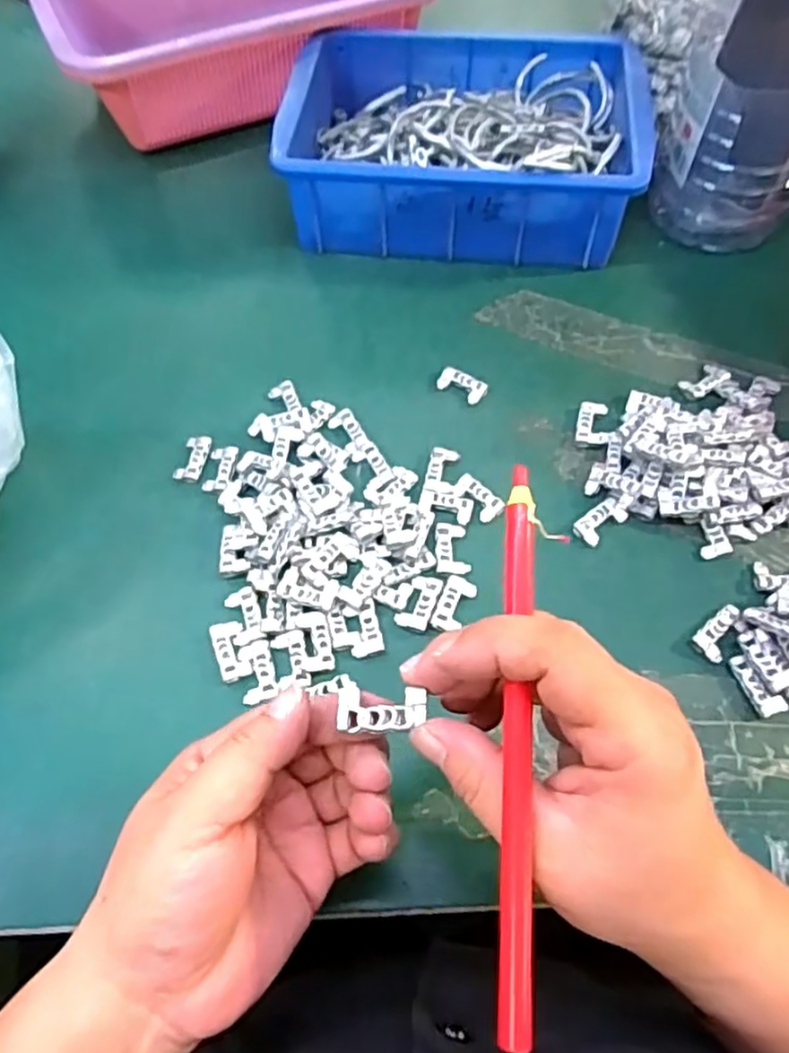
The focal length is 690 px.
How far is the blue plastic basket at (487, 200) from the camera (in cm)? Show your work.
Edges: (270, 145), (653, 154)
True span: about 28.1 cm
Span in the image = sqrt((653 - 270)^2 + (154 - 145)^2) = 383 px
Distance = focal length * true span / span in the image = 690 * 28.1 / 383 = 50.6 cm
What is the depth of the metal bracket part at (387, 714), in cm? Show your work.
Edges: (337, 707), (427, 707)
True span: about 3.0 cm
Span in the image = 427 - 337 = 90 px
Distance = focal length * true span / span in the image = 690 * 3.0 / 90 = 23.0 cm
